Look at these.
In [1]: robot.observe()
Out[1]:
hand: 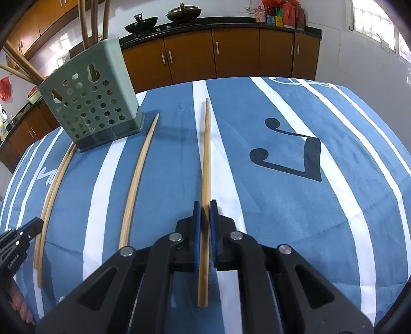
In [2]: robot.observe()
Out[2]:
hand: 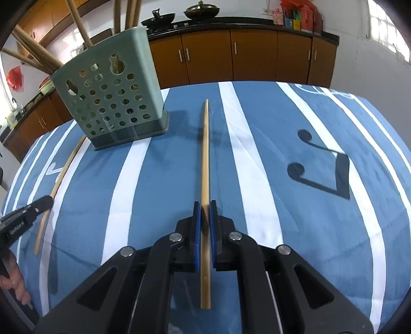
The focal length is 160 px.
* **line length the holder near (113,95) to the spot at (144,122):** 5.6 cm.
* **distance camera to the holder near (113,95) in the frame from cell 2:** 14.9 cm.
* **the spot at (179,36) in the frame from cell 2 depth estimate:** 87.7 cm.
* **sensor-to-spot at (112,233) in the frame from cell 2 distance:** 12.3 cm.
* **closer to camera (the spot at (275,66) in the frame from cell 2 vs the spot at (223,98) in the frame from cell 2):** The spot at (223,98) in the frame from cell 2.
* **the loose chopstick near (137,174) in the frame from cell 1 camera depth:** 15.8 cm.
